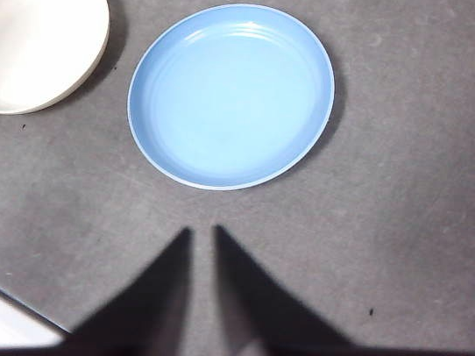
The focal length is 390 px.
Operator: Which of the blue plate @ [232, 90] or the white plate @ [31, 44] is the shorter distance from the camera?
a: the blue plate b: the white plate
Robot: a
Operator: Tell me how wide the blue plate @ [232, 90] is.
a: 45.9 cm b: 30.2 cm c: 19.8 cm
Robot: c
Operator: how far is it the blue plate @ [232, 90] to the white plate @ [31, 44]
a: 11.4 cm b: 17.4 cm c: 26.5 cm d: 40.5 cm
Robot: c
